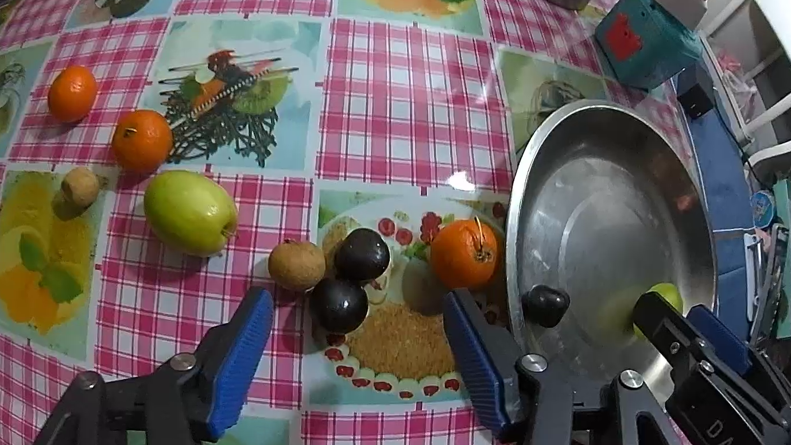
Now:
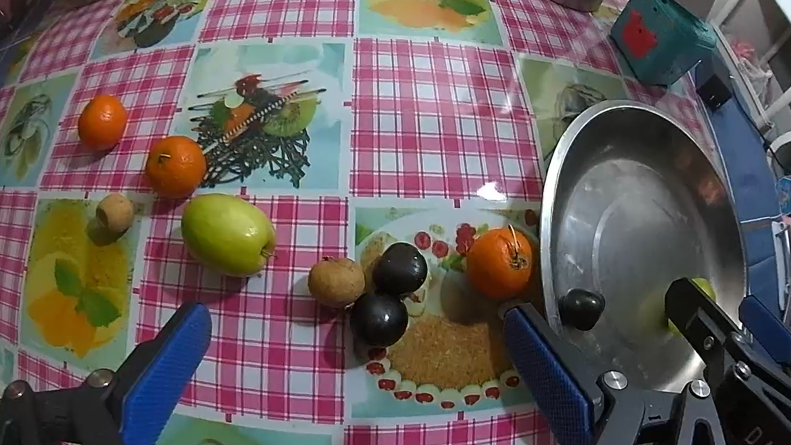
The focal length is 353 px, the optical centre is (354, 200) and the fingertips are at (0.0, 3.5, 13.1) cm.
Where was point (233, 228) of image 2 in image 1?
[195, 207]
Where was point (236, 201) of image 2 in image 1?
[200, 178]
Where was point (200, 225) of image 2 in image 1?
[162, 203]
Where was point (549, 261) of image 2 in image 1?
[514, 256]
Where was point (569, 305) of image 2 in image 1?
[532, 301]
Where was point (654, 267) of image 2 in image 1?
[621, 268]
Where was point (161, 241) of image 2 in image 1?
[124, 217]
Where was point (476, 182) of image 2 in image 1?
[445, 171]
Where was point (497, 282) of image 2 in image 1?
[461, 274]
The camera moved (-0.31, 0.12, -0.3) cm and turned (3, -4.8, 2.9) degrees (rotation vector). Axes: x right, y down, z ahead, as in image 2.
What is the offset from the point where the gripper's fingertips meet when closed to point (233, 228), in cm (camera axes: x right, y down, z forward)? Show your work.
Match in image 1: (195, 207)
Lens distortion: small
Without the rotation = (195, 207) rotated by (-3, 4.8, -2.9) degrees = (230, 232)
Parallax in y = 232 - 228 = 4 px, too small to triangulate
Depth ≈ 15.7 cm
Right of the camera ≈ -5.6 cm
Down from the camera ≈ 1.3 cm
Offset = (right, down, depth) - fingertips = (-5.6, 1.3, 15.7) - (0.0, 3.5, 13.1) = (-5.6, -2.2, 2.6) cm
Between the fingers? no
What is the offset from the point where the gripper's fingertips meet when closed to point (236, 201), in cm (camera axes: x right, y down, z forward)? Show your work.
Match in image 1: (200, 178)
Lens distortion: small
Without the rotation = (200, 178) rotated by (-3, 4.8, -2.9) degrees = (234, 204)
Parallax in y = 204 - 201 = 3 px, too small to triangulate
Depth ≈ 16.5 cm
Right of the camera ≈ -5.7 cm
Down from the camera ≈ 0.1 cm
Offset = (right, down, depth) - fingertips = (-5.7, 0.1, 16.5) - (0.0, 3.5, 13.1) = (-5.7, -3.4, 3.4) cm
Between the fingers? no
